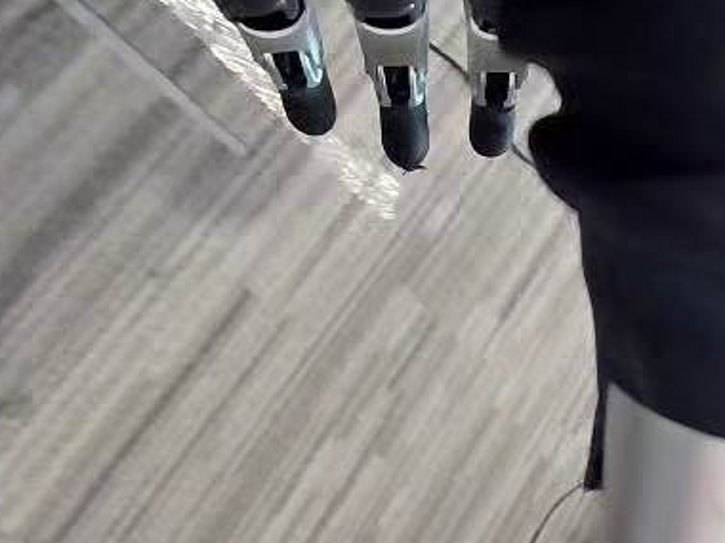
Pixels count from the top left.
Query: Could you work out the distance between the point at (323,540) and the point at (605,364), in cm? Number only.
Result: 99.4
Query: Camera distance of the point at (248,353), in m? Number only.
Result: 0.779
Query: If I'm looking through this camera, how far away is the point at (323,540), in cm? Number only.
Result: 98.0
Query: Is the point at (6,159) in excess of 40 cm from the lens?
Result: yes
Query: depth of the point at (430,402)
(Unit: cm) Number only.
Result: 102.7
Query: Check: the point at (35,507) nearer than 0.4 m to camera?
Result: no
